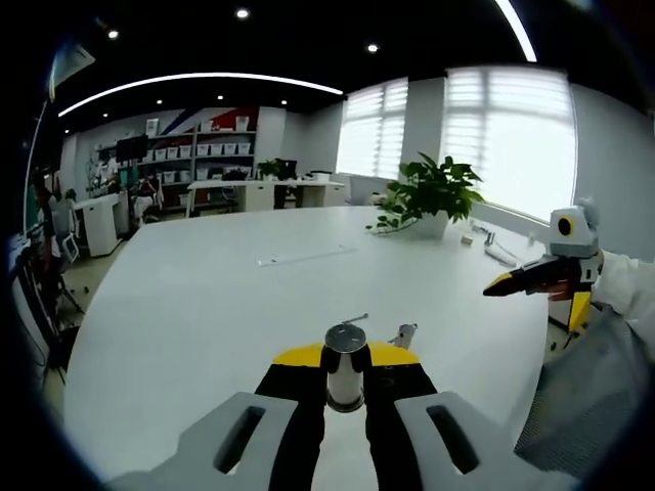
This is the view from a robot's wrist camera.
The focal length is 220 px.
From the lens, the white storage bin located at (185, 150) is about 3559 mm away.
